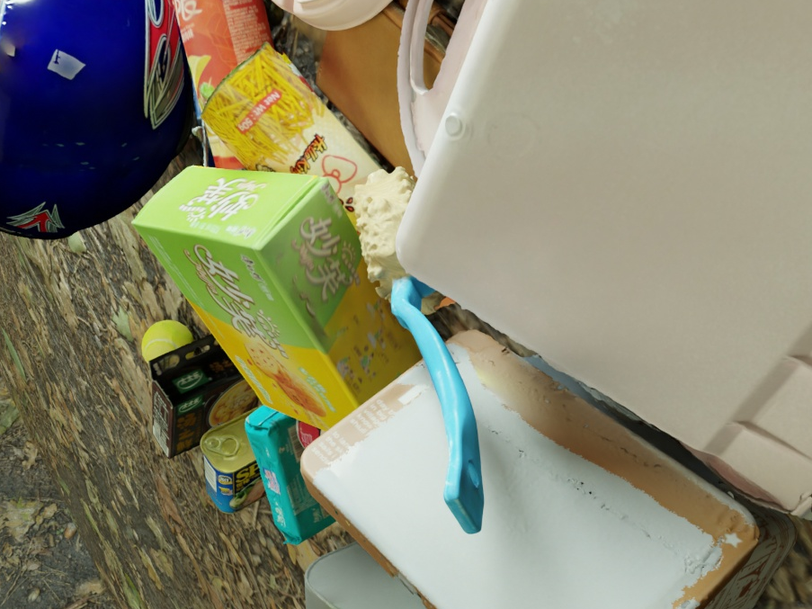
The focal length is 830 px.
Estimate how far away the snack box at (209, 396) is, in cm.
89.4
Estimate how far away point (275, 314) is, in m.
0.562
